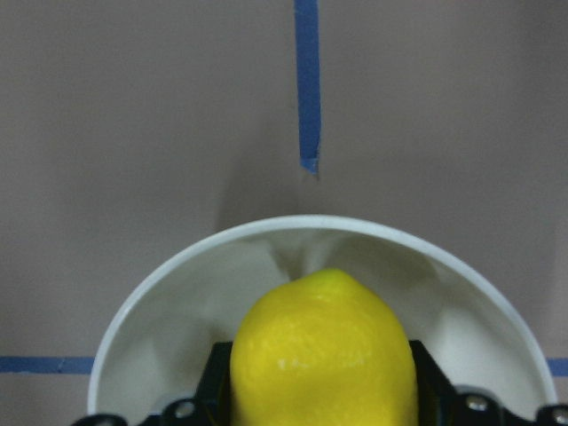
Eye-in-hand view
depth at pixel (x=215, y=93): 0.183 meters
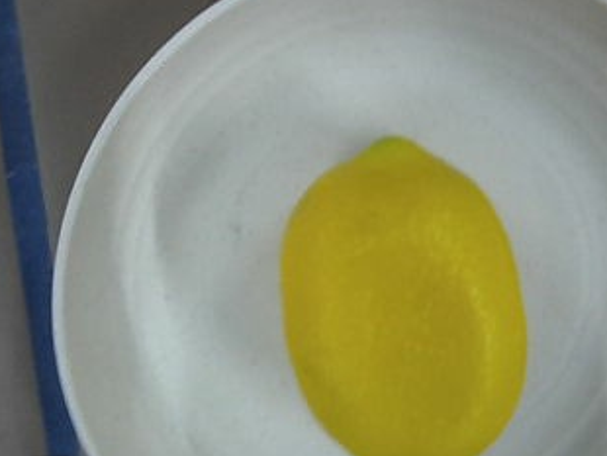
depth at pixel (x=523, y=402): 0.288 meters
